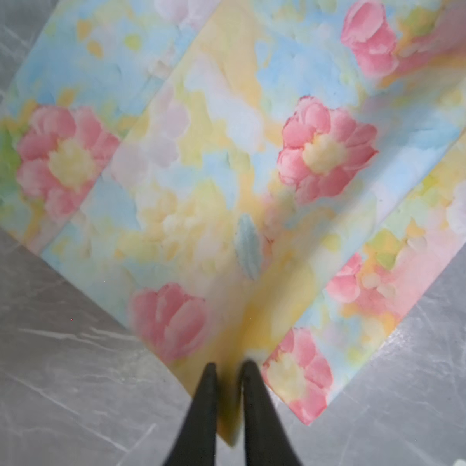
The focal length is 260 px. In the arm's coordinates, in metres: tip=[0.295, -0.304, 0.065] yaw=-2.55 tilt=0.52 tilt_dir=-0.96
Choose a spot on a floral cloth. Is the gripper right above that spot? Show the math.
Floral cloth: pixel (208, 143)
Going straight down, the gripper lands at: (230, 379)
Offset right in the image ~ -0.011 m
Offset up in the image ~ 0.093 m
Image right, in the arm's axes = (cos(yaw), sin(yaw)) = (cos(-2.55), sin(-2.55)) = (-0.830, -0.558)
Image up, in the arm's axes = (-sin(yaw), cos(yaw)) = (0.558, -0.830)
Move = offset right * image right + offset up * image up = -0.011 * (-0.830, -0.558) + 0.093 * (0.558, -0.830) = (0.061, -0.071) m
New position = tip + move = (0.295, -0.304) + (0.061, -0.071) = (0.356, -0.375) m
Distance to move = sqrt(0.061**2 + (-0.071)**2) = 0.094 m
Lined up (within 0.02 m)? 0.094 >= 0.02, so no
